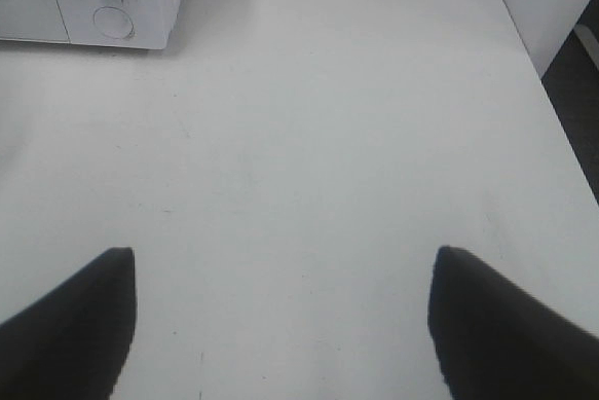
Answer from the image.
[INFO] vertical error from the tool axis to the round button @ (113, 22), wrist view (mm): 13 up
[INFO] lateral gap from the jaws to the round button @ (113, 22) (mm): 152 to the left
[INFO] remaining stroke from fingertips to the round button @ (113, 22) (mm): 394
